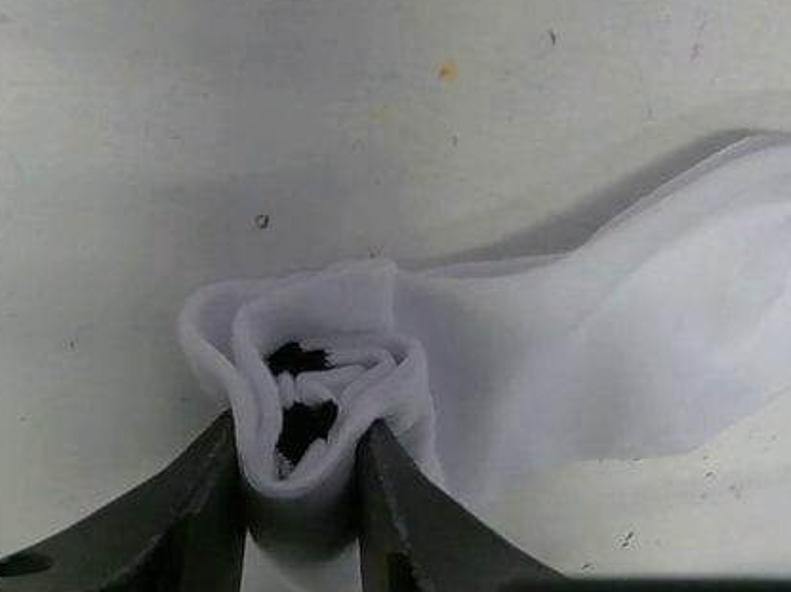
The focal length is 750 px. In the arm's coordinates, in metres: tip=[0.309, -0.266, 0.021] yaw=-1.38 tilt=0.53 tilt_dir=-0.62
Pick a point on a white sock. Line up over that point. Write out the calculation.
White sock: at (628, 345)
Spot straight below the gripper: (305, 430)
Gap right in the picture ≈ 0.085 m
Gap up in the picture ≈ 0.000 m
Picture right, in the arm's axes = (cos(yaw), sin(yaw)) = (cos(-1.38), sin(-1.38)) = (0.190, -0.982)
Picture up, in the arm's axes = (-sin(yaw), cos(yaw)) = (0.982, 0.190)
Move = gap right × picture right + gap up × picture up = 0.085 × (0.190, -0.982) + 0.000 × (0.982, 0.190) = (0.016, -0.083) m
New position = tip + move = (0.309, -0.266) + (0.016, -0.083) = (0.325, -0.349) m
Length of the move = √(0.016² + (-0.083)²) = 0.085 m
Lined up before moving (within 0.02 m)? 0.085 ≥ 0.02, so no
